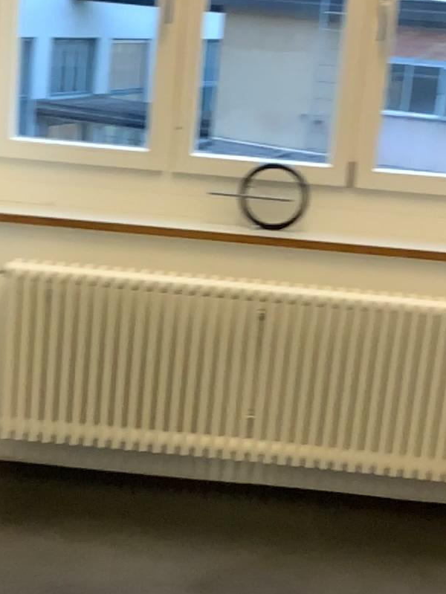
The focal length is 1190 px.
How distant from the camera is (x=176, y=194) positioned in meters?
4.08

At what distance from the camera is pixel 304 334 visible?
384 centimetres

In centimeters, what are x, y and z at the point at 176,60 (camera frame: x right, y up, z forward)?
(-16, 79, 394)

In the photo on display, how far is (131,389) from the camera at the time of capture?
3904 millimetres

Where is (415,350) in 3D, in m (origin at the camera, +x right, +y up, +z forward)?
(0.62, -0.17, 3.84)

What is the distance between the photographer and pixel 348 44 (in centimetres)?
389

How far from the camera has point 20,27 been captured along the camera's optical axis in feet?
12.9

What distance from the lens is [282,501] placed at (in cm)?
399

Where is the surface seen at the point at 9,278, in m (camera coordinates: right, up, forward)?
(-0.69, 0.06, 3.83)

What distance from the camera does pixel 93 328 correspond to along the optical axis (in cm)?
387

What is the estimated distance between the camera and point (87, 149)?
13.5 ft

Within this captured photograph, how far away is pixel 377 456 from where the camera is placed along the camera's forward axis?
3.94 m
